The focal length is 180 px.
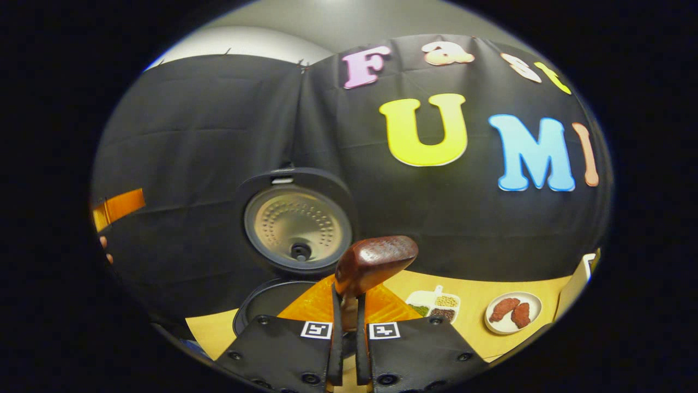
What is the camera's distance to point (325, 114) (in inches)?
35.55

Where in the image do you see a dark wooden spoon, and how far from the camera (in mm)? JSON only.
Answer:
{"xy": [377, 259], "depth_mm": 70}

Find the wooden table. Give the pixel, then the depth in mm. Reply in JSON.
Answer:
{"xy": [479, 292], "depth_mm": 368}

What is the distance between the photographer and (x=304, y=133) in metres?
0.998

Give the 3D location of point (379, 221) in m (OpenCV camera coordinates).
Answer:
(0.124, 0.106, 0.732)

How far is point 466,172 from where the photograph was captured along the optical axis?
52.1 centimetres

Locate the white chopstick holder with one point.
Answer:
(578,284)

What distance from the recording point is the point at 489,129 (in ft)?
1.448

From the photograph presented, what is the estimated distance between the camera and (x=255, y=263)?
0.875 metres

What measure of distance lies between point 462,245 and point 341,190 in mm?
556

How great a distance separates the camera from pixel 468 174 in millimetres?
518

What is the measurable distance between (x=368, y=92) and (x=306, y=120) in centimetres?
44.9

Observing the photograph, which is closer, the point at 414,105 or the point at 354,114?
the point at 414,105

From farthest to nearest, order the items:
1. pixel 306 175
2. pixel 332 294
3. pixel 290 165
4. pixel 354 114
pixel 290 165
pixel 354 114
pixel 306 175
pixel 332 294

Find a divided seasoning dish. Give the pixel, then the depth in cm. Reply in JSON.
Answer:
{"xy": [437, 303], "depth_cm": 36.3}

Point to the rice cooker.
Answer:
(267, 309)

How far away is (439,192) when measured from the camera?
585 millimetres

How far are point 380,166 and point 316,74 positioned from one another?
0.963 m

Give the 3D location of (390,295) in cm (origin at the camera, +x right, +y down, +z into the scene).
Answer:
(2.7, 7.2, 9.9)

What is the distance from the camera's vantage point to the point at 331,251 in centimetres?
31.4

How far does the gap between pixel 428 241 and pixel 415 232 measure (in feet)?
0.213

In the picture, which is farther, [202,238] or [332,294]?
[202,238]
